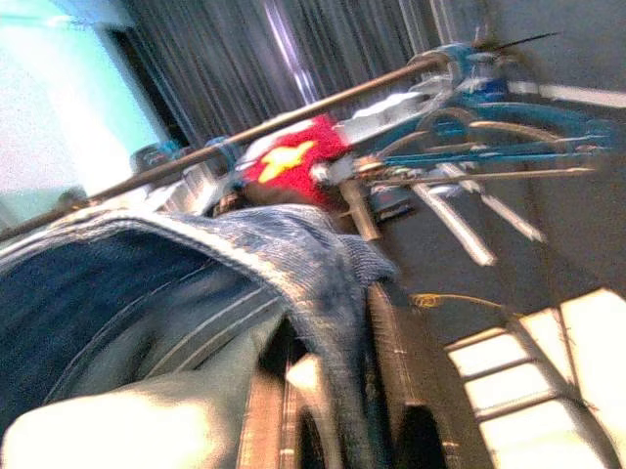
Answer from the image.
Locate the waistband with one point.
(294, 245)
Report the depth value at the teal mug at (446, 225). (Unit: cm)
not visible
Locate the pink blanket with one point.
not in this picture
